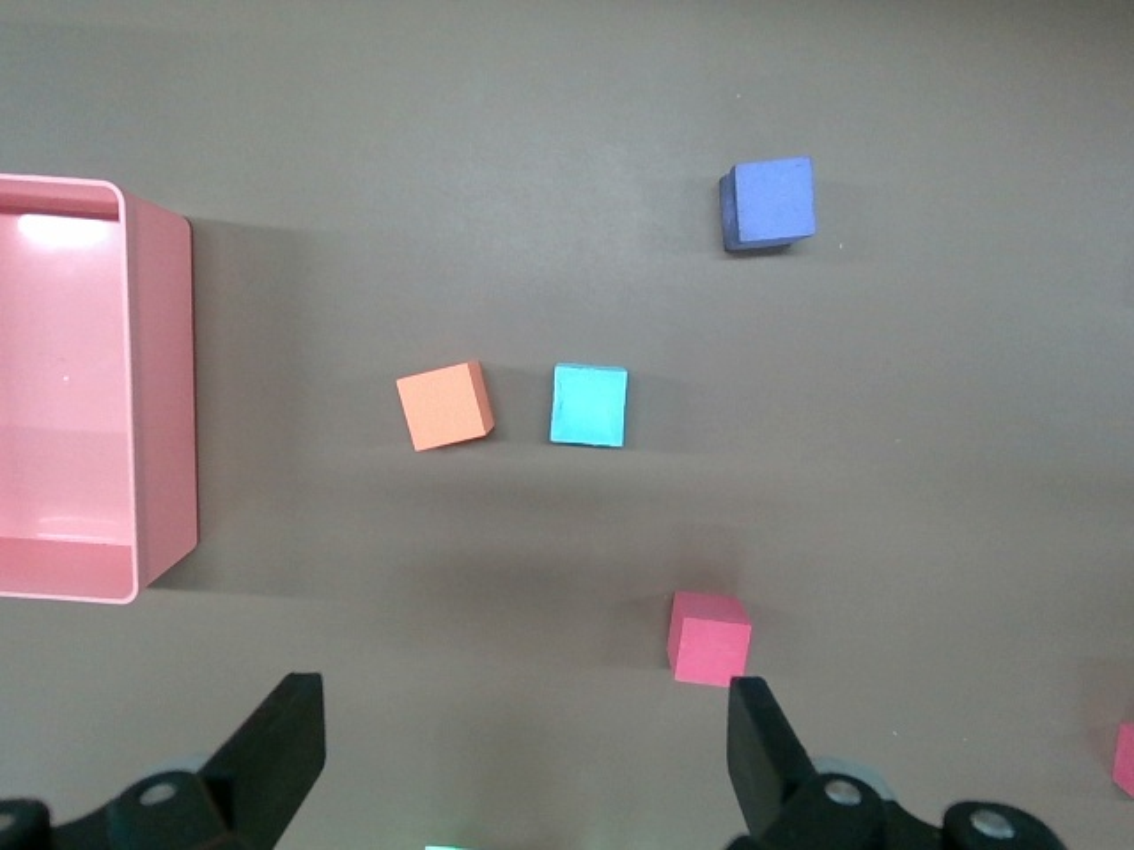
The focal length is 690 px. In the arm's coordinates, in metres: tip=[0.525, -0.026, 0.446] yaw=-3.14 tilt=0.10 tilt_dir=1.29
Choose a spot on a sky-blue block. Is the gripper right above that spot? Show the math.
Sky-blue block: pixel (589, 399)
Spot straight below the gripper: (573, 421)
Offset right in the image ≈ 0.013 m
Offset up in the image ≈ 0.017 m
Image right, in the arm's axes = (cos(yaw), sin(yaw)) = (cos(-3.14), sin(-3.14)) = (-1.000, -0.002)
Image up, in the arm's axes = (-sin(yaw), cos(yaw)) = (0.002, -1.000)
Move = offset right × image right + offset up × image up = 0.013 × (-1.000, -0.002) + 0.017 × (0.002, -1.000) = (-0.013, -0.017) m
Goal = tip + move = (0.525, -0.026) + (-0.013, -0.017) = (0.512, -0.043) m
Length of the move = √((-0.013)² + (-0.017)²) = 0.021 m
Lined up (within 0.02 m)? 0.021 ≥ 0.02, so no
